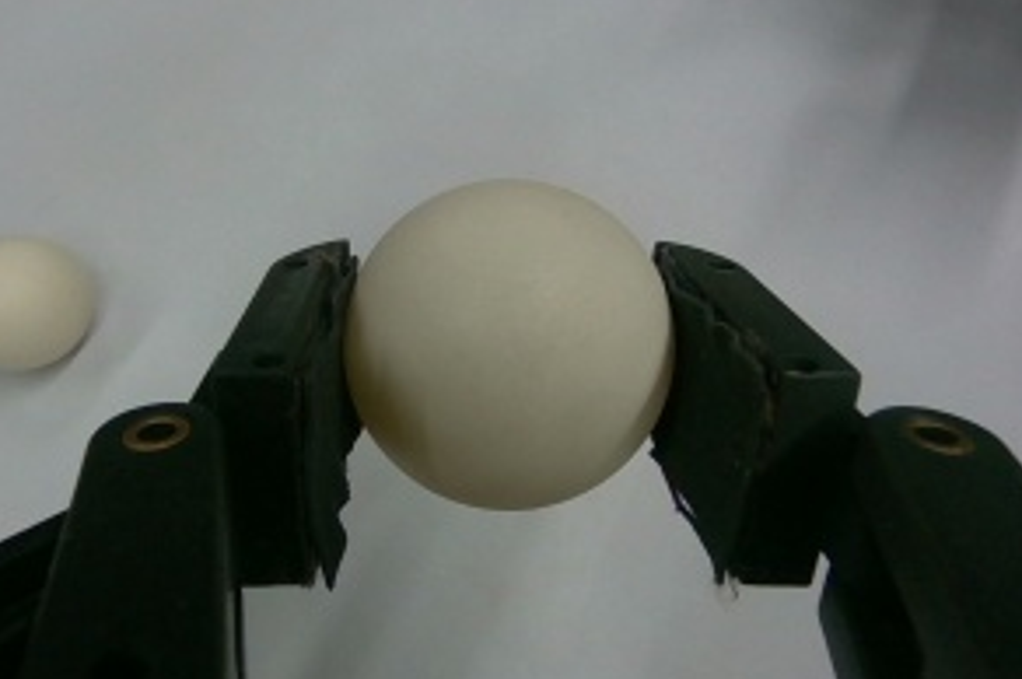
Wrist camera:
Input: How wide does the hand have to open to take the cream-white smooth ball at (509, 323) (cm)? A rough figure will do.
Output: 4
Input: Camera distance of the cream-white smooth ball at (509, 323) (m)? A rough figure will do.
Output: 0.08
